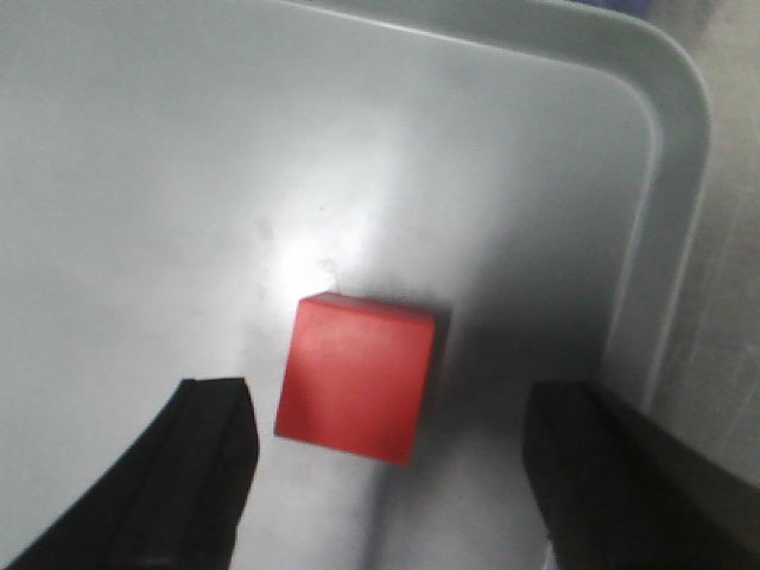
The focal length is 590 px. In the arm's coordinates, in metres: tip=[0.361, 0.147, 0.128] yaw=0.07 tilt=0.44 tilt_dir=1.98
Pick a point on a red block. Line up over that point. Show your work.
Red block: at (360, 353)
Spot straight below the gripper: (396, 393)
Error right in the picture ≈ -0.009 m
Error up in the picture ≈ 0.009 m
Picture right, in the arm's axes = (cos(yaw), sin(yaw)) = (cos(0.07), sin(0.07)) = (0.998, 0.070)
Picture up, in the arm's axes = (-sin(yaw), cos(yaw)) = (-0.070, 0.998)
Move = error right · picture right + error up · picture up = -0.009 · (0.998, 0.070) + 0.009 · (-0.070, 0.998) = (-0.010, 0.008) m
Goal = tip + move = (0.361, 0.147) + (-0.010, 0.008) = (0.351, 0.155) m
Length of the move = √((-0.010)² + 0.008²) = 0.013 m
Lined up already (within 0.02 m)? 0.013 < 0.02, so yes
